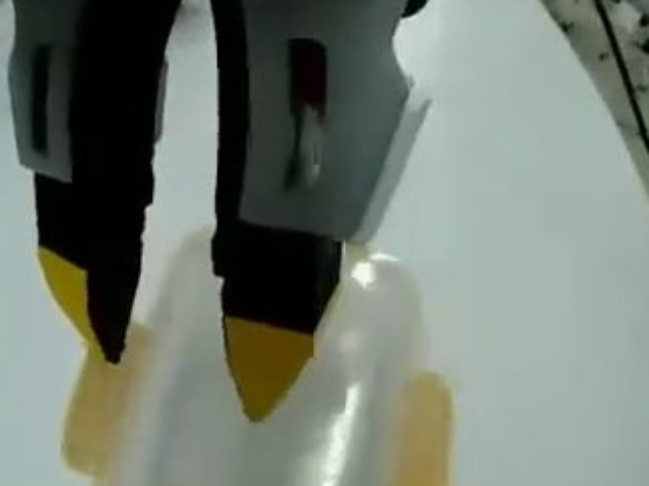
Q: Let me know the depth of the point at (x=587, y=231). Answer in a sentence.
A: The depth is 28.3 cm.
Q: Say the depth of the point at (x=382, y=390). Answer in a sentence.
A: Its depth is about 21.3 cm.
Q: camera to the point at (x=531, y=484) distance pls
Tell me briefly.
A: Maybe 18.2 cm.
